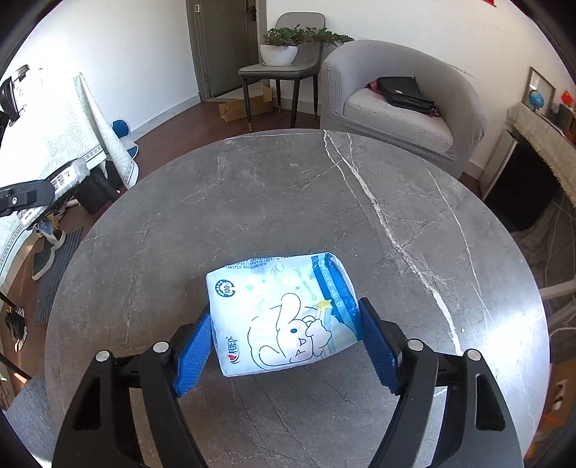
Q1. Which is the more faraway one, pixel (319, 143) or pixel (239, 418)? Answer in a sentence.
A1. That would be pixel (319, 143).

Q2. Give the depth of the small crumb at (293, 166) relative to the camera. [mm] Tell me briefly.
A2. Somewhere near 201 mm.

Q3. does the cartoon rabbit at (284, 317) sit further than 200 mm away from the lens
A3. No

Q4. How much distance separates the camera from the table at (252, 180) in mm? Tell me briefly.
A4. Looks like 189 mm.

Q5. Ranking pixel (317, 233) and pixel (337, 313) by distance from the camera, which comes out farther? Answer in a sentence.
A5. Pixel (317, 233), it's more distant.

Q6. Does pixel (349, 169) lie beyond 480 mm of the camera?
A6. No

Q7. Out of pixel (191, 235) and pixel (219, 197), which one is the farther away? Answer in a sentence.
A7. Pixel (219, 197) is farther.

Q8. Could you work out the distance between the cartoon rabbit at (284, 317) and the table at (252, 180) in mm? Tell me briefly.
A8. Roughly 129 mm in a straight line.

